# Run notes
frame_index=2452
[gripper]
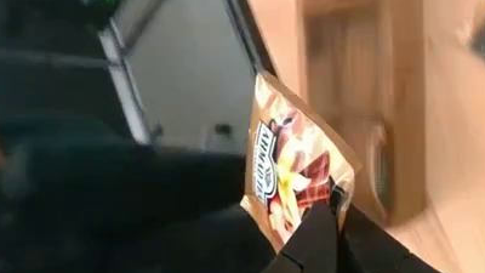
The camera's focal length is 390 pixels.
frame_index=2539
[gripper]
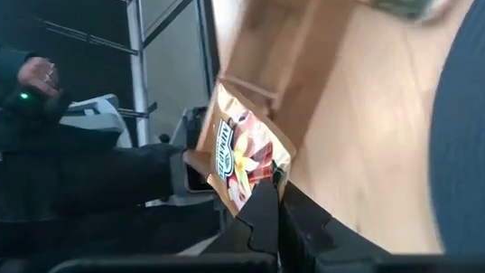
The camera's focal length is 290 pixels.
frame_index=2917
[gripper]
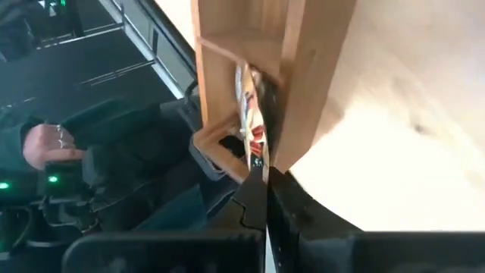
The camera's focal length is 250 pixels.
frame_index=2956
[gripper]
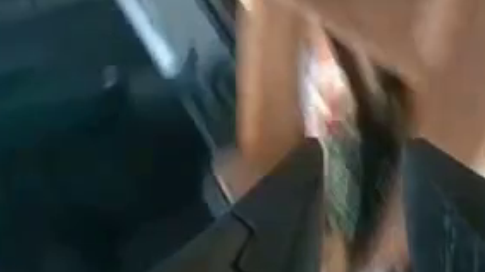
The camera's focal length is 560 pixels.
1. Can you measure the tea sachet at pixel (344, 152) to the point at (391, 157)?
1.7 cm
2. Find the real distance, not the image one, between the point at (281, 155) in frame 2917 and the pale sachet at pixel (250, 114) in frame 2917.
5.3 cm
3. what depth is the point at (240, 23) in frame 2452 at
41.2 cm
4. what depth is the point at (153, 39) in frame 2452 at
208.3 cm
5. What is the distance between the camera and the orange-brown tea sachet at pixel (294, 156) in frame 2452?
11.8 cm
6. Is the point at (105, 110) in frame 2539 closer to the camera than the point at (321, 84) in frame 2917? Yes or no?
no
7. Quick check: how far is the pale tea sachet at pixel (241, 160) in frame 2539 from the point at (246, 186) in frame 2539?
1.1 cm
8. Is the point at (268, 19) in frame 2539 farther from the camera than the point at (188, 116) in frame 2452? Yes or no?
no
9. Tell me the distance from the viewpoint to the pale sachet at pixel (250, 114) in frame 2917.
11.8 cm
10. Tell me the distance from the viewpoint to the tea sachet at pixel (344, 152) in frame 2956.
17.3 cm
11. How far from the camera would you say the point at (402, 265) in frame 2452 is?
6.6 cm
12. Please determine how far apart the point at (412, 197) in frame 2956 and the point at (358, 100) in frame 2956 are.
6.8 cm
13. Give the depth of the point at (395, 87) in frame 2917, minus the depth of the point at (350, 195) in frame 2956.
-4.5 cm
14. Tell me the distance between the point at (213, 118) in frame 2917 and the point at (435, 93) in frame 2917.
14.5 cm
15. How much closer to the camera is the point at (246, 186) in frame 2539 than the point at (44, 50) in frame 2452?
208.9 cm
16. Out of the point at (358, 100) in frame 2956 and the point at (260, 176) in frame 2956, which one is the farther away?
the point at (260, 176) in frame 2956
